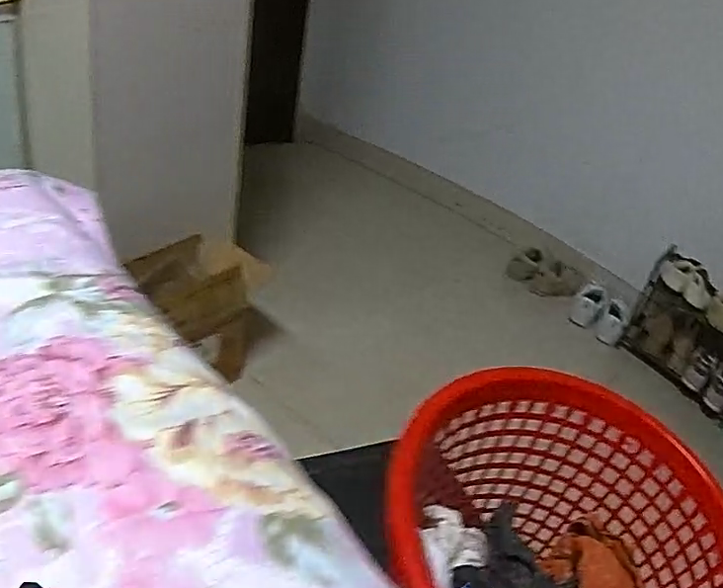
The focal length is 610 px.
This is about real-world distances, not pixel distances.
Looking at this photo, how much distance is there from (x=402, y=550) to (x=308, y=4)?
2370 mm

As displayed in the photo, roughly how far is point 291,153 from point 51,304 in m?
2.16

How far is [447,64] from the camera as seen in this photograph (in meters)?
2.01

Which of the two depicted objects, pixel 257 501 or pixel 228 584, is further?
pixel 257 501

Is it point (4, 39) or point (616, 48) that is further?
point (616, 48)

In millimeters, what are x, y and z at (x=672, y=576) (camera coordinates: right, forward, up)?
(187, 291, -146)

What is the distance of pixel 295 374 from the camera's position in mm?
1272

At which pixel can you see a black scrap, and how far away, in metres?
(522,577), 0.273 metres

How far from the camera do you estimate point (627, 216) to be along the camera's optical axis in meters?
1.79

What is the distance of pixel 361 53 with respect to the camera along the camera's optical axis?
7.212ft

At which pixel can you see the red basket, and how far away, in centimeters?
(693, 473), 29.5 centimeters

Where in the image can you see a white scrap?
[450, 536]

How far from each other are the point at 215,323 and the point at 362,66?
58.31 inches

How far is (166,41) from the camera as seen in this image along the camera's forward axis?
0.91 meters

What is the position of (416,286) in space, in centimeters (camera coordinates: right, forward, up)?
(15.0, 167.7, 2.4)

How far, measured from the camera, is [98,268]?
0.30 metres

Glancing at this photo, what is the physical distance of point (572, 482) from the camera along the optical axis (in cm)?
34.5

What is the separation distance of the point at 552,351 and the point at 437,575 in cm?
138.2

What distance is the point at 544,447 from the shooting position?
1.119 ft
